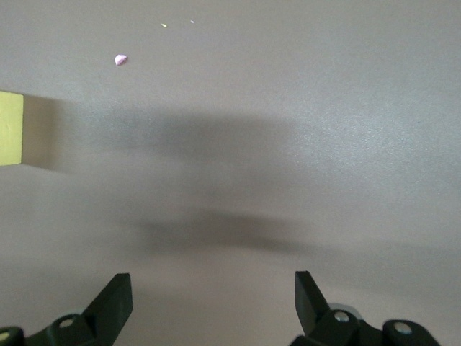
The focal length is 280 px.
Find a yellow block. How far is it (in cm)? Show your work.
Position in the image: (11, 102)
Edges: (11, 93), (11, 163)
Apparent size = 163 - 93 = 70 px
True size ≈ 6.2 cm
Distance = focal length · true size / apparent size = 280 · 6.2 / 70 = 24.8 cm
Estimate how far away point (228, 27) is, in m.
0.214
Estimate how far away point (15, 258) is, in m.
0.274
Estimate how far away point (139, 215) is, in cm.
24.6
